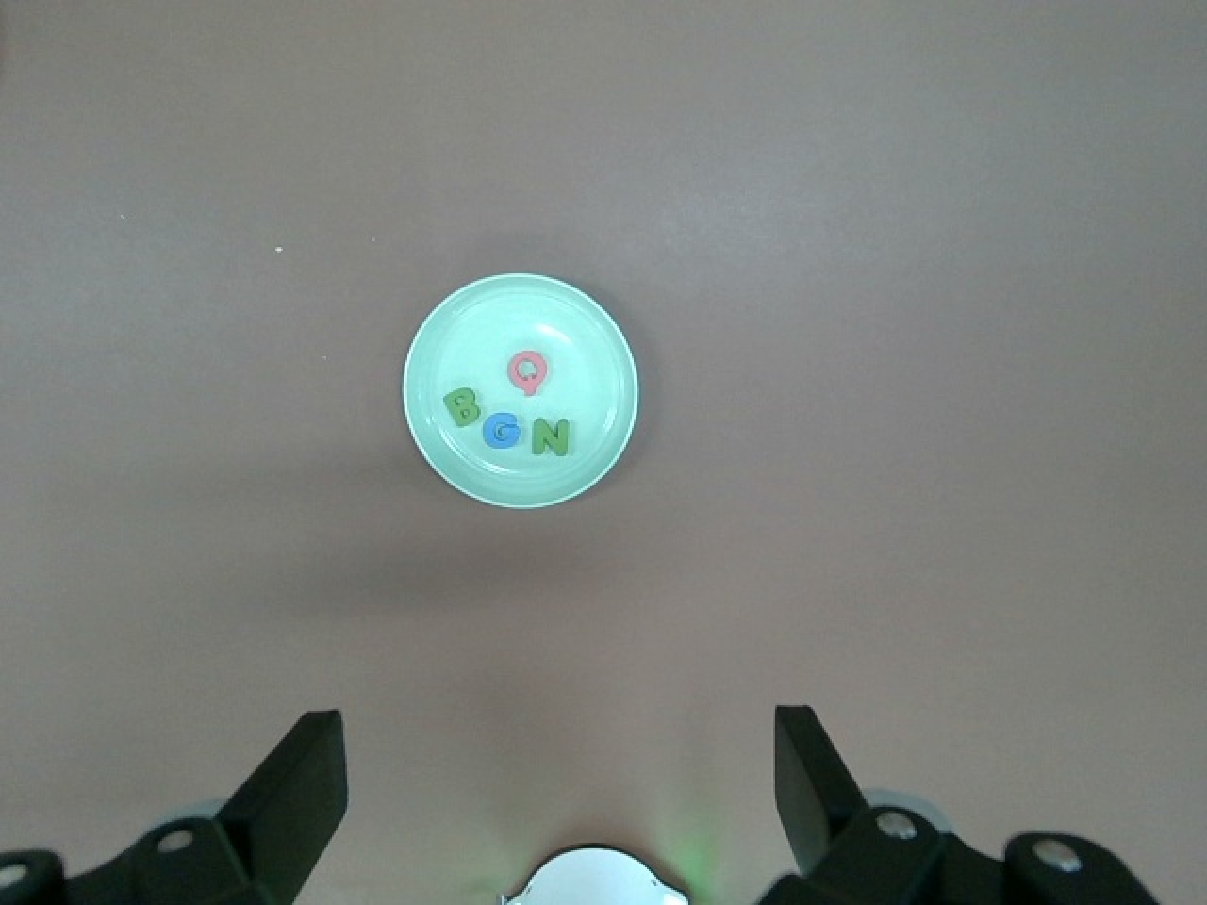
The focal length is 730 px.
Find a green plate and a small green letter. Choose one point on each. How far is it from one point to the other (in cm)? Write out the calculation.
Green plate: at (521, 372), depth: about 63.2 cm
Small green letter: at (551, 438), depth: about 64.1 cm
Offset in the image plane: about 6.2 cm
Depth offset = 64.1 - 63.2 = 0.9 cm
Straight-line distance = sqrt(offset in the image plane^2 + depth offset^2) = sqrt(6.2^2 + 0.9^2) = 6.3 cm
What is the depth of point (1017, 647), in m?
0.680
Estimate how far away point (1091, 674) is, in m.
0.685
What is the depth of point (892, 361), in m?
0.631
